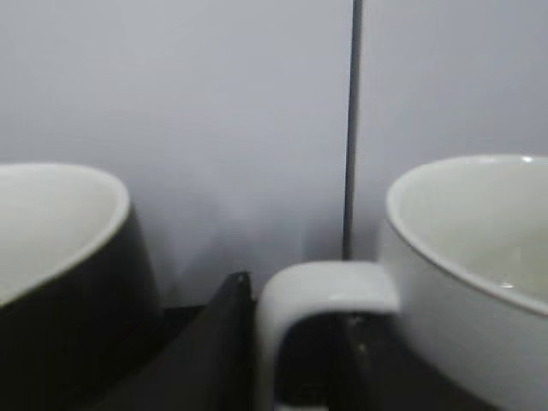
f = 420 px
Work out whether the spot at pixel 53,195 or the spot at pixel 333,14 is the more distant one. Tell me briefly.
Probably the spot at pixel 333,14.
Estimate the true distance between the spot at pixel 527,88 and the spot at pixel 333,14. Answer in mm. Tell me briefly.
84 mm or so.
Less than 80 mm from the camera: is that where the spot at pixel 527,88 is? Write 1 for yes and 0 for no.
0
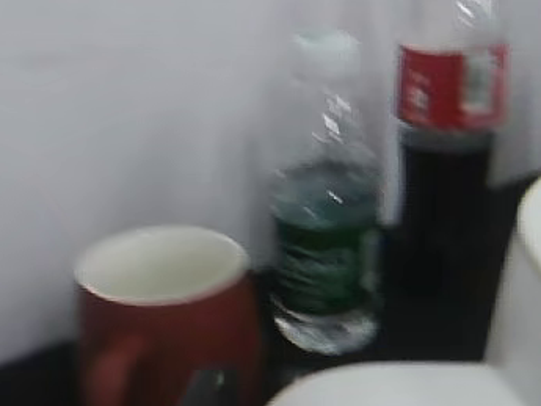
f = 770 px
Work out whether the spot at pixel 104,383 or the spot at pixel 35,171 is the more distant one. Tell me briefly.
Probably the spot at pixel 35,171.
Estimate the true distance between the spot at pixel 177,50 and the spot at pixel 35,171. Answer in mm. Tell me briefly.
101 mm or so.
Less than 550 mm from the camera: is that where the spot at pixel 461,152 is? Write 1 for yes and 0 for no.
1
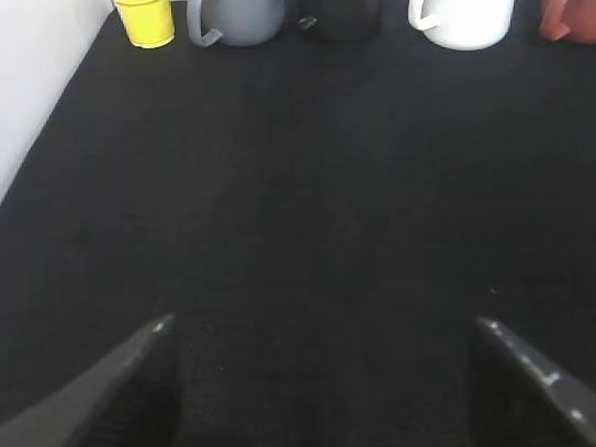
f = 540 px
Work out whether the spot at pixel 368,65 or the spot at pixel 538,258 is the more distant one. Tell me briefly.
Probably the spot at pixel 368,65.
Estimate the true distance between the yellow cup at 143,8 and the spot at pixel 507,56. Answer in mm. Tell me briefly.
351 mm or so.
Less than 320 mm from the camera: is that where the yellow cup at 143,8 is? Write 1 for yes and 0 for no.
0
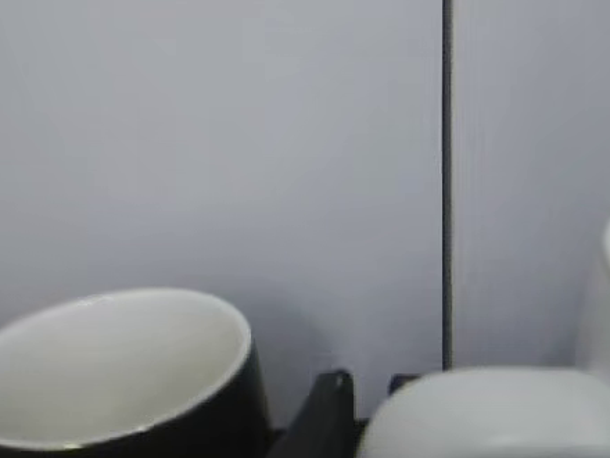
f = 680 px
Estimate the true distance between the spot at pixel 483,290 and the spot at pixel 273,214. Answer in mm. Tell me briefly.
101 mm or so.
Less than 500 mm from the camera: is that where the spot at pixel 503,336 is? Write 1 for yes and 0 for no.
1
